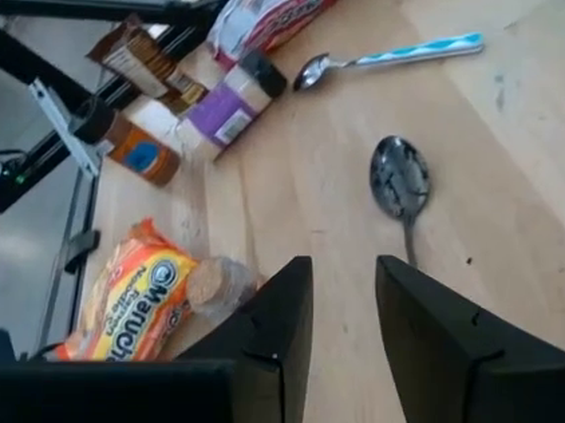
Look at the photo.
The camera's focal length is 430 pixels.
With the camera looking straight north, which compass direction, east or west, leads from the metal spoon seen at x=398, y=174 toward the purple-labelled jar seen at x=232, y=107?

West.

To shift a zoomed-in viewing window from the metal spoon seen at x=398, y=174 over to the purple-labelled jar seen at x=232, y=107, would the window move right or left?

Left.

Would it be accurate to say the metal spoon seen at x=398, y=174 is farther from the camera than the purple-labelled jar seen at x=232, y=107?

No.

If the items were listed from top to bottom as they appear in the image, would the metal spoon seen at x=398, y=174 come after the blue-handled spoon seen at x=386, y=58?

Yes.

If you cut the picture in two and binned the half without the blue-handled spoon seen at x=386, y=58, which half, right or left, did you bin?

Left.

